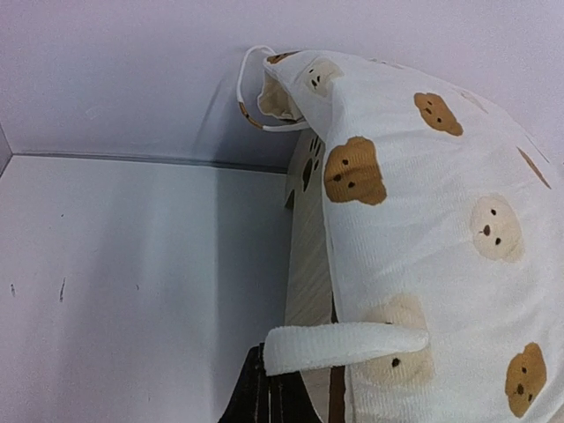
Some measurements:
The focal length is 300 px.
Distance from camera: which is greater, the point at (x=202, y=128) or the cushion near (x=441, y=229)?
the point at (x=202, y=128)
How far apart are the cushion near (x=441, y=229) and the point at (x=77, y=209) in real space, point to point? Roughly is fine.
37cm
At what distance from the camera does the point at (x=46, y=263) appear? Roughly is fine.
26cm
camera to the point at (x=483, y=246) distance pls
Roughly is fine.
12cm
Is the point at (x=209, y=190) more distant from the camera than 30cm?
yep
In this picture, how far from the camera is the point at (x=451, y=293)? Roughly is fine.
11cm
